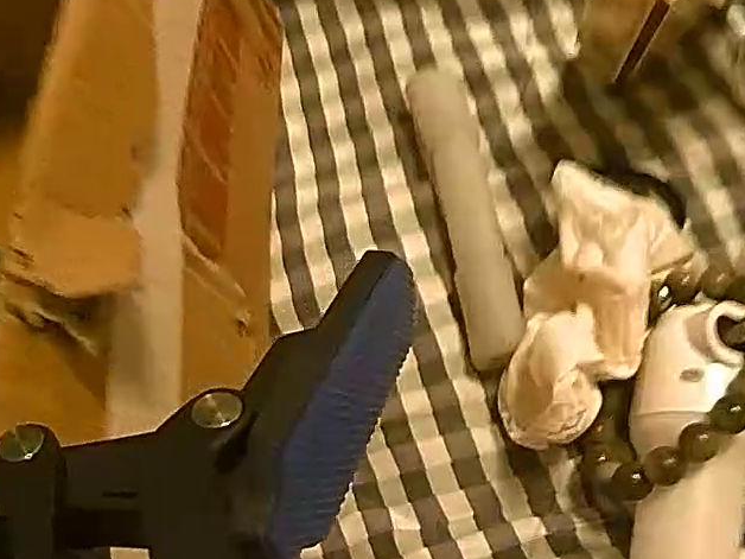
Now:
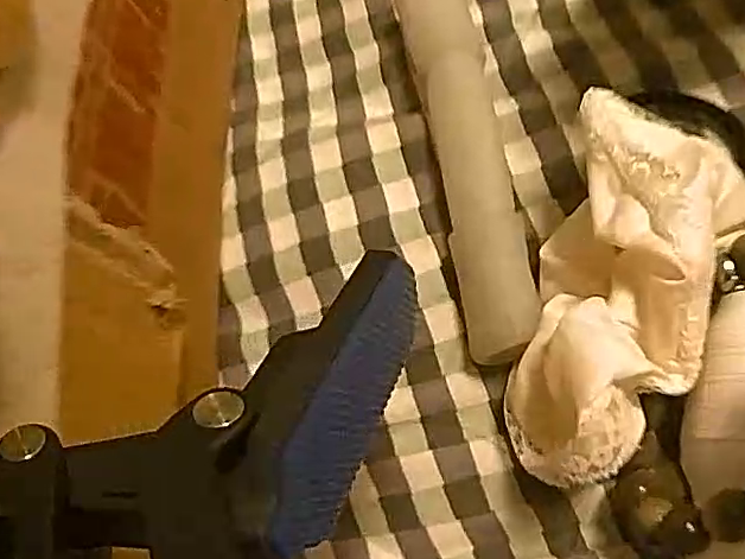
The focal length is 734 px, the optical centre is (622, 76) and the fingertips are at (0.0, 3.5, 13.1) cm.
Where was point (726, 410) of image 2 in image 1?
[661, 392]
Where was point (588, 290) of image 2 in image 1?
[558, 308]
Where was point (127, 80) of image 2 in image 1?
[210, 151]
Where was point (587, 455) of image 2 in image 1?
[559, 418]
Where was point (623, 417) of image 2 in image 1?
[585, 393]
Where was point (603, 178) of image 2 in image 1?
[569, 227]
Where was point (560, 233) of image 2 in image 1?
[538, 270]
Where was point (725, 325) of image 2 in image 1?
[660, 332]
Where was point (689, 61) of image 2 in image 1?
[638, 141]
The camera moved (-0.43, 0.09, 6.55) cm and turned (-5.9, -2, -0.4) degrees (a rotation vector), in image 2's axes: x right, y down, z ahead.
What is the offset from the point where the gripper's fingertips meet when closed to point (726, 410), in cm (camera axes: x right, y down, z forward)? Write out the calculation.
Match in image 1: (661, 392)
Lens distortion: noticeable, but triangulation still works here
Corrected for the turn = (661, 392) rotated by (5.9, 2, 0.4) degrees = (683, 307)
Parallax in y = 307 - 410 = -103 px
Pixels from centre = 307 - 76 = 231 px
Depth = (focal length × move down - pixels from centre × move ahead) / parallax = (734 × 0.09 - 231 × 6.55) / (-103) = (66.06 - 1513.05) / (-103) = -1446.99 / (-103) = 14.0 cm
Right of the camera ≈ 2.2 cm
Down from the camera ≈ 6.9 cm
From the fingertips = (right, down, depth) - fingertips = (2.2, 6.9, 14.0) - (0.0, 3.5, 13.1) = (2.2, 3.4, 0.9) cm
Between the fingers? no
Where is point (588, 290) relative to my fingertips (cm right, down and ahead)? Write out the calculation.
Match in image 1: (558, 308)
Lens distortion: too large to triangulate
Estimated depth ≈ 16.6 cm
Right of the camera ≈ -0.8 cm
Down from the camera ≈ 5.0 cm
From the fingertips = (right, down, depth) - fingertips = (-0.8, 5.0, 16.6) - (0.0, 3.5, 13.1) = (-0.8, 1.5, 3.5) cm
Between the fingers? no
